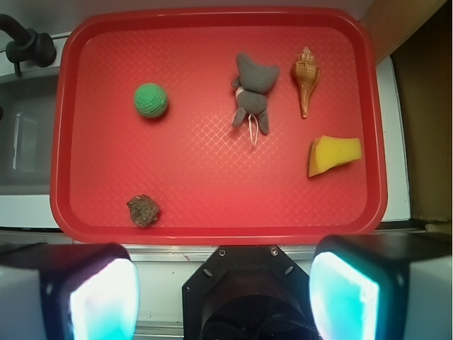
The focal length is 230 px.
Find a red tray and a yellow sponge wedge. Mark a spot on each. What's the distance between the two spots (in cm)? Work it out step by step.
Red tray: pixel (213, 234), depth ≈ 28.2 cm
Yellow sponge wedge: pixel (333, 154), depth ≈ 28.1 cm
Gap in the image plane ≈ 17.5 cm
Depth gap = 28.2 − 28.1 = 0.1 cm
Total distance = √(gap in the image plane² + depth gap²) = √(17.5² + 0.1²) = 17.5 cm
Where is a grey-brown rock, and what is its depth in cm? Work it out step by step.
Position in the image: (144, 211)
Edges: (132, 197), (152, 222)
Size in the image = √((152 − 132)² + (222 − 197)²) = 32 px
Real size ≈ 3.8 cm
Depth = focal length × real size ÷ size in the image = 230 × 3.8 ÷ 32 = 27.3 cm
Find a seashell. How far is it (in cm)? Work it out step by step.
Position in the image: (306, 78)
Edges: (297, 84), (318, 79)
Size in the image = √((318 − 297)² + (84 − 79)²) = 22 px
Real size ≈ 2.8 cm
Depth = focal length × real size ÷ size in the image = 230 × 2.8 ÷ 22 = 29.3 cm
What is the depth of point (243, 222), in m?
0.294
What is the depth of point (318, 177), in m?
0.298
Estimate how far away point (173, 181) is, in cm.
30.1
